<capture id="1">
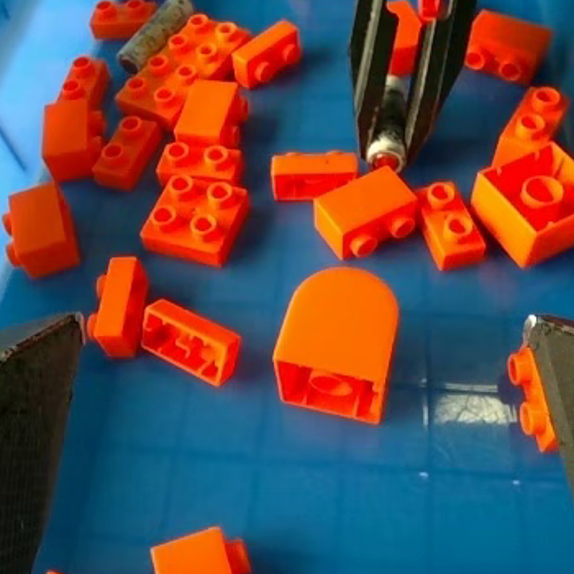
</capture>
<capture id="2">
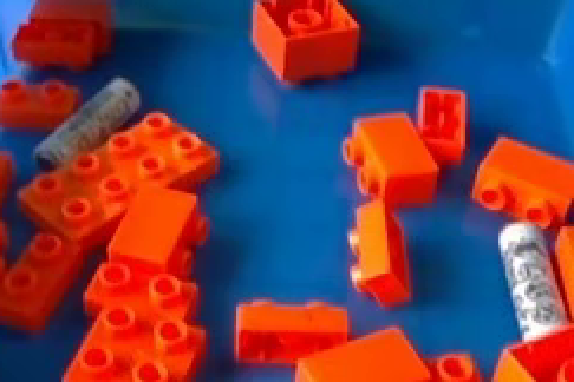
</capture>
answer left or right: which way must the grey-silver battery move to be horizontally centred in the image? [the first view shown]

Right.

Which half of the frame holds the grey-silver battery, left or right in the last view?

Left.

